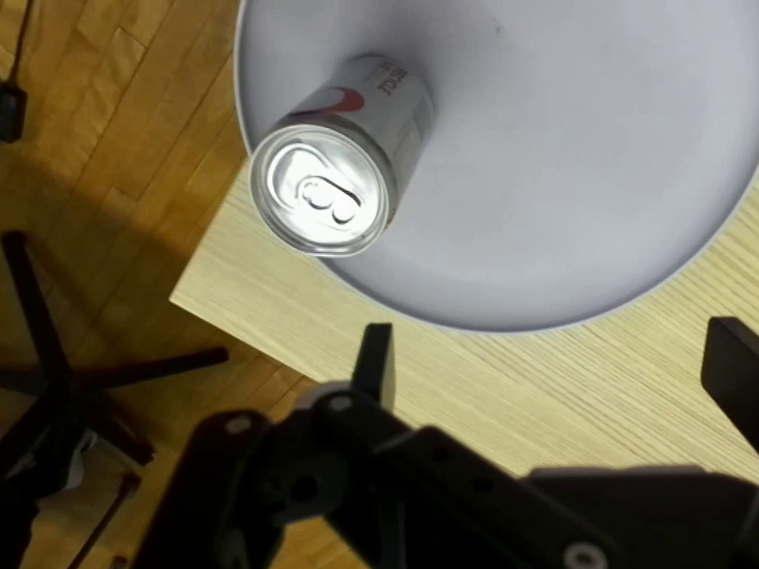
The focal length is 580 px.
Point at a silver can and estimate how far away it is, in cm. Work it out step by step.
Location: (352, 150)
Edges: (290, 111), (400, 198)
Size in the image = sqrt((400 - 290)^2 + (198 - 111)^2) = 140 px
Physical size ≈ 5.3 cm
Distance from the camera = focal length * physical size / size in the image = 580 * 5.3 / 140 = 22.0 cm
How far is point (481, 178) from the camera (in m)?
0.318
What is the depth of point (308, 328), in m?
0.392
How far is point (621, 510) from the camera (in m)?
0.089
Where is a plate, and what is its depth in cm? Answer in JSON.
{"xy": [577, 182], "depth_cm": 31.2}
